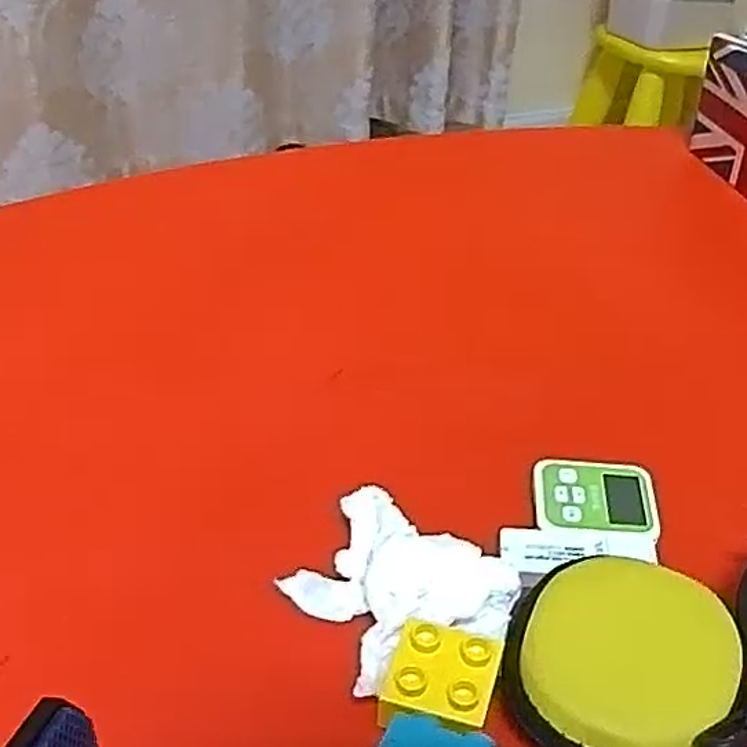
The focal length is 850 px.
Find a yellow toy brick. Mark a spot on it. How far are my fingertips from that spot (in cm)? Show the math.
Where the fingertips would meet: pixel (448, 697), depth ≈ 13.1 cm
Yellow toy brick: pixel (436, 674), depth ≈ 24.8 cm
Forward = object depth − fingertip depth = 24.8 − 13.1 = 11.7 cm
Right of the fingertips ≈ -0.4 cm
Down from the fingertips ≈ 2.4 cm
Distance = √(forward² + right² + down²) = √(11.7² + (-0.4)² + 2.4²) = 12.0 cm
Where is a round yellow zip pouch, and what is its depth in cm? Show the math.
Location: (626, 653)
Opposite edges: (507, 632), (739, 709)
Size in the image = √((739 − 507)² + (709 − 632)²) = 244 px
Physical size ≈ 7.6 cm
Depth = focal length × physical size / size in the image = 850 × 7.6 / 244 = 26.5 cm
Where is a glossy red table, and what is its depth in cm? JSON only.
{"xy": [108, 372], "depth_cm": 36.2}
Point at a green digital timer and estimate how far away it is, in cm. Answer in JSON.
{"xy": [593, 496], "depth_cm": 32.2}
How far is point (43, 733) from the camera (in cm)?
9.3
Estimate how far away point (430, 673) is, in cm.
24.8
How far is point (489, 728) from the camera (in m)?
0.26
